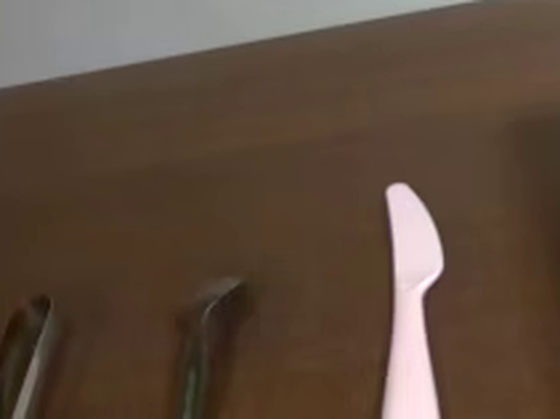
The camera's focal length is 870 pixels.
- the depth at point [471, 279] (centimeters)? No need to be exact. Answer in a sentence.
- Its depth is about 36 centimeters.
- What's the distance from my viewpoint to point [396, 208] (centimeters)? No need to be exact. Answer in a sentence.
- Its depth is about 41 centimeters.
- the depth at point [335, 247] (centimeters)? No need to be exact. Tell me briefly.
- 40 centimeters.
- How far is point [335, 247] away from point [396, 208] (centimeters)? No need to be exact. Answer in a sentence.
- I'd say 4 centimeters.
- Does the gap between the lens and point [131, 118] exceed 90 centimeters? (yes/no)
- no
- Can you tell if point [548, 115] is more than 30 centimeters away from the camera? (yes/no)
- yes
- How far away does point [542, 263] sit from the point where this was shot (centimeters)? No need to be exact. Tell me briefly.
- Close to 36 centimeters.
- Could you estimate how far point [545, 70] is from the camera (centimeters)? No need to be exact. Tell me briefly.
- Estimated at 49 centimeters.
